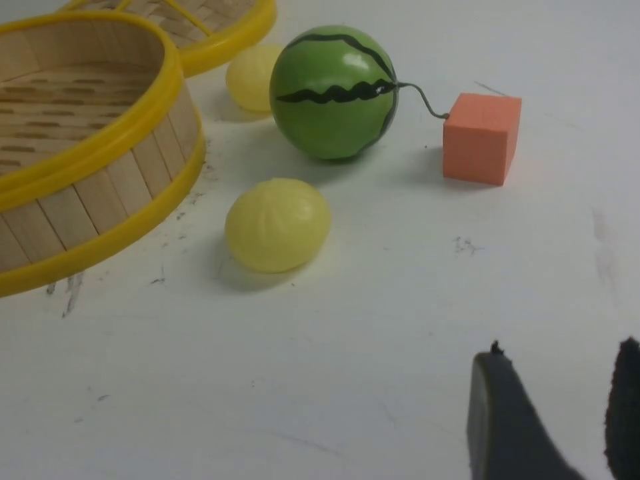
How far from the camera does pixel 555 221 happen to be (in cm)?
31.1

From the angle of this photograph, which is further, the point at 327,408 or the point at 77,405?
the point at 77,405

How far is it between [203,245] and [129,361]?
0.080 metres

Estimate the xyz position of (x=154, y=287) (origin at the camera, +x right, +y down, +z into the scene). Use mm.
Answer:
(-88, 25, 320)

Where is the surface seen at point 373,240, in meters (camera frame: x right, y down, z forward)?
(0.028, 0.000, 0.320)

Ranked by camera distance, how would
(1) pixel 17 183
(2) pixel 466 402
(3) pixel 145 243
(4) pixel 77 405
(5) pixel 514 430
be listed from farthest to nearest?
1. (3) pixel 145 243
2. (1) pixel 17 183
3. (4) pixel 77 405
4. (2) pixel 466 402
5. (5) pixel 514 430

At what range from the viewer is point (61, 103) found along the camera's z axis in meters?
0.429

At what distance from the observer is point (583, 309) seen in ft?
0.882

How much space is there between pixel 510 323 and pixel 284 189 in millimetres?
125

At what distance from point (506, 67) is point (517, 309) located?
0.223 metres

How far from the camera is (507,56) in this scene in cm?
43.9

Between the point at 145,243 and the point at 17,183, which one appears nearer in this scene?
the point at 17,183

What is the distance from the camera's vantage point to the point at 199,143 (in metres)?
0.392

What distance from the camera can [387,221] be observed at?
33.0cm

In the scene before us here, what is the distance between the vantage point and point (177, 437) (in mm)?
251

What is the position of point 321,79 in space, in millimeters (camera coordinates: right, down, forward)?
(1, -86, 325)

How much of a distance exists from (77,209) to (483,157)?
0.712ft

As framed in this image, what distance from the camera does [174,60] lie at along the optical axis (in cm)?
36.5

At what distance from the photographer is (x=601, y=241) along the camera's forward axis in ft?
0.974

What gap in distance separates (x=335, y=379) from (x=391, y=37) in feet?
1.063

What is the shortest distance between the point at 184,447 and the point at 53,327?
10.9 cm

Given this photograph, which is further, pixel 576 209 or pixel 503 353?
pixel 576 209

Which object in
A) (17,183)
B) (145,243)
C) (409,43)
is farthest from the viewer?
(409,43)
